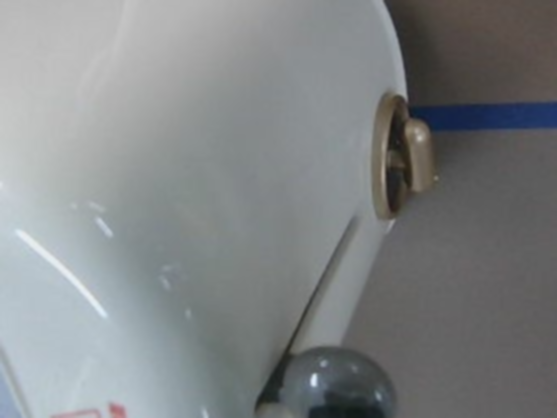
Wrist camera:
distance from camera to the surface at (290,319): 17.4 cm
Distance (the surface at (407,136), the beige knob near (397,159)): 0.8 cm
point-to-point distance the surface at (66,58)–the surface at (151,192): 4.1 cm
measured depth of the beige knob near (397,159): 23.1 cm
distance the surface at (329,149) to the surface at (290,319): 4.6 cm
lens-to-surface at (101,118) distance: 15.1 cm
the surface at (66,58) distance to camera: 16.6 cm
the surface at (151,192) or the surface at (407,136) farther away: the surface at (407,136)
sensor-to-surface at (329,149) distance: 19.5 cm
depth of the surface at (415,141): 22.9 cm
